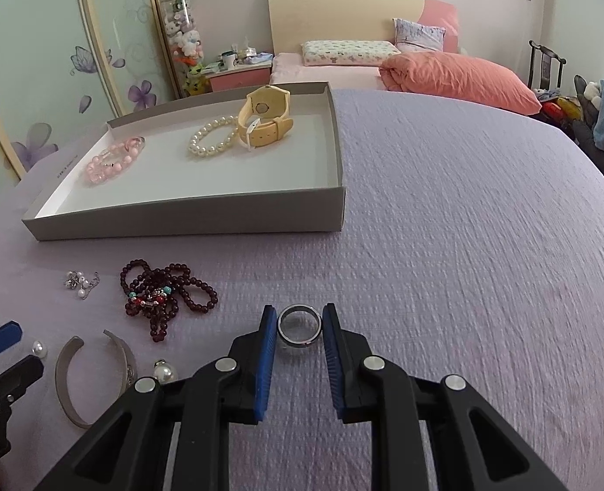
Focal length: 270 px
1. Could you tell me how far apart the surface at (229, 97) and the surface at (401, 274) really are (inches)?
11.1 inches
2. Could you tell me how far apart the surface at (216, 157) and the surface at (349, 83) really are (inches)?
48.0 inches
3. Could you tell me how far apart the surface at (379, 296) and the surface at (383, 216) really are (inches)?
2.4 inches
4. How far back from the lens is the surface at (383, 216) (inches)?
6.9 inches
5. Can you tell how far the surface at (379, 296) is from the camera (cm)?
13.8 centimetres
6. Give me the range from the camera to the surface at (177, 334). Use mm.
131 millimetres
